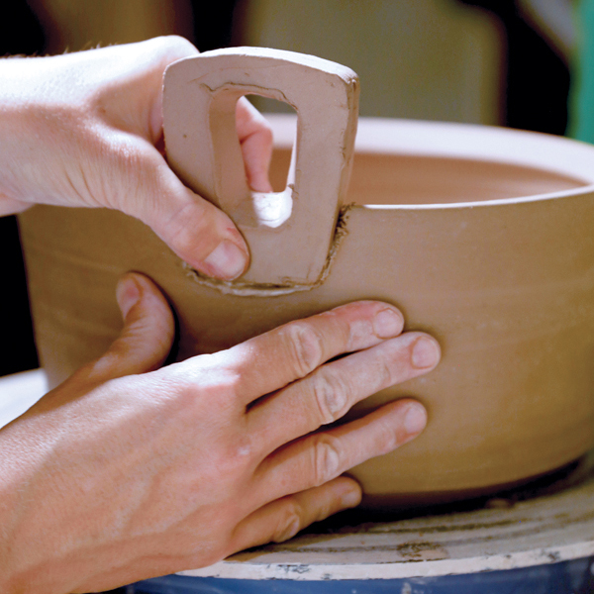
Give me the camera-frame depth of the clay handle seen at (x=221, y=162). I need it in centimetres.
44 centimetres.
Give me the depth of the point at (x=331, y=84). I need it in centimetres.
40 centimetres.
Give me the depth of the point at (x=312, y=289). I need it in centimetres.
43 centimetres.
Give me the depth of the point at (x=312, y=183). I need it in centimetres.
42 centimetres.
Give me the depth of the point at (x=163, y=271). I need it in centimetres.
45 centimetres.
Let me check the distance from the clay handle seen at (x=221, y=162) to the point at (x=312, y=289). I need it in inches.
3 inches.
